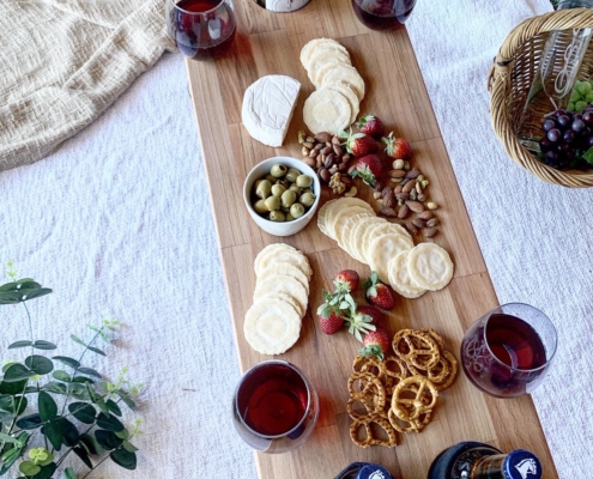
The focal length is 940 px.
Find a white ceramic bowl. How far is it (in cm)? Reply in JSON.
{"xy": [283, 225], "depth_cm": 99.1}
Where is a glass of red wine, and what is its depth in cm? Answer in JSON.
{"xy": [509, 350], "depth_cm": 92.6}
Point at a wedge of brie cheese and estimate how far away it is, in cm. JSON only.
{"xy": [270, 108], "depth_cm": 105.8}
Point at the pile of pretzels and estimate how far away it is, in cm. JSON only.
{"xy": [398, 387], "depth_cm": 93.9}
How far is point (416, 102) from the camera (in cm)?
109.5
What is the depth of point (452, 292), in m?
1.003
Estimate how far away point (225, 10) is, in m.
1.044
